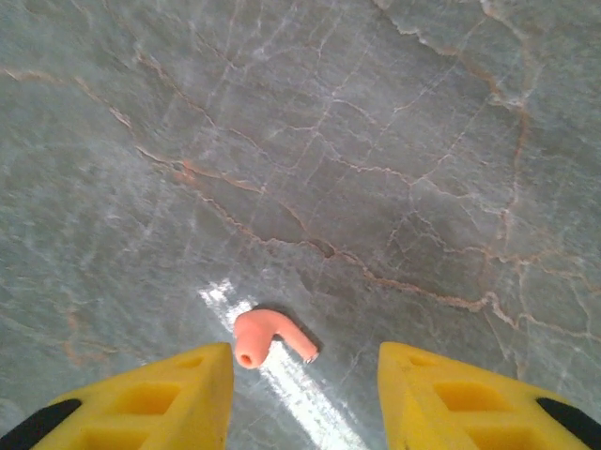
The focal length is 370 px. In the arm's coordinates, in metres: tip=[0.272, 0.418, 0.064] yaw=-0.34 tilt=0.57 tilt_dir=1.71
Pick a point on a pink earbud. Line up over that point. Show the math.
Pink earbud: pixel (266, 337)
Going straight down, the gripper lands at: (338, 322)
Offset right in the picture ≈ -0.025 m
Offset up in the picture ≈ -0.005 m
Picture right, in the arm's axes = (cos(yaw), sin(yaw)) = (cos(-0.34), sin(-0.34)) = (0.943, -0.333)
Picture up, in the arm's axes = (-sin(yaw), cos(yaw)) = (0.333, 0.943)
Move = offset right × picture right + offset up × picture up = -0.025 × (0.943, -0.333) + (-0.005) × (0.333, 0.943) = (-0.025, 0.004) m
Goal = tip + move = (0.272, 0.418) + (-0.025, 0.004) = (0.247, 0.422) m
Length of the move = √((-0.025)² + 0.004²) = 0.025 m
Lined up before the move (within 0.02 m)? 0.025 ≥ 0.02, so no
